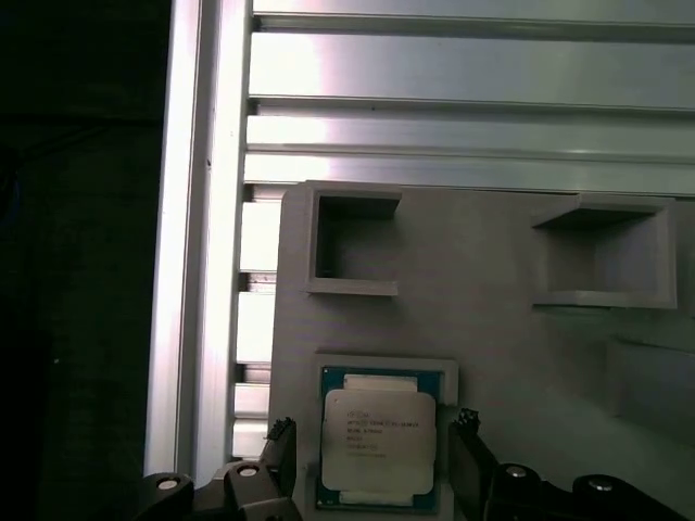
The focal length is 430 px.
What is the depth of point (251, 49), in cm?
19.7
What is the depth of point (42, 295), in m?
1.033
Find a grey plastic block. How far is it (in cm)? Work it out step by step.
Location: (609, 257)
Opposite edges: (544, 251), (674, 251)
Size in the image = 674 - 544 = 130 px
Actual size ≈ 4.7 cm
Depth = focal length * actual size / size in the image = 430 * 4.7 / 130 = 15.5 cm
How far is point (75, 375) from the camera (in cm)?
101.8
